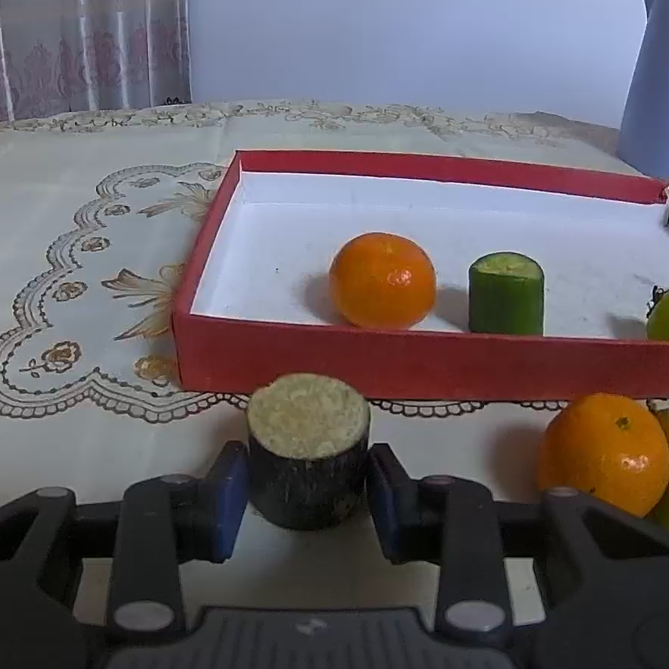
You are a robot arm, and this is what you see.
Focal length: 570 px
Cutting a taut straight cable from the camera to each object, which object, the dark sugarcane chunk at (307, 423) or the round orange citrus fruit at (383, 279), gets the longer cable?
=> the round orange citrus fruit
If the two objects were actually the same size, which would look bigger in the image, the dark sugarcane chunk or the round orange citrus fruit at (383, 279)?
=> the dark sugarcane chunk
